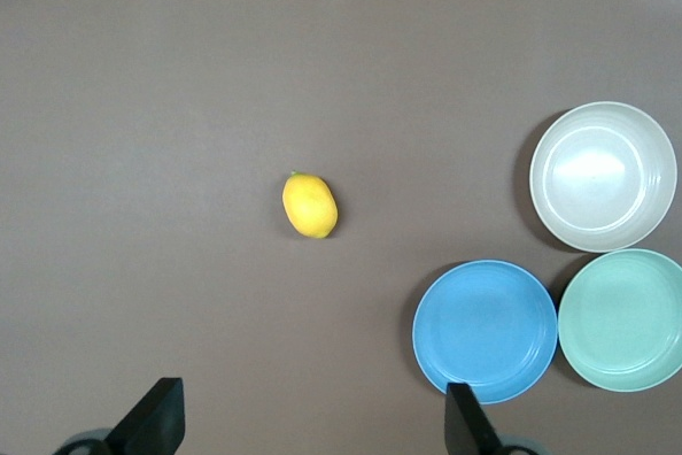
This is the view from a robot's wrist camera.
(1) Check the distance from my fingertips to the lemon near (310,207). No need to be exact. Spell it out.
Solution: forty centimetres
